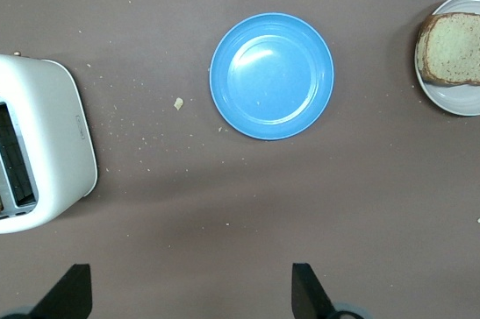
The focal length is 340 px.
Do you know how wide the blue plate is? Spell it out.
Twenty centimetres
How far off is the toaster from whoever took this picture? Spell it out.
Forty centimetres
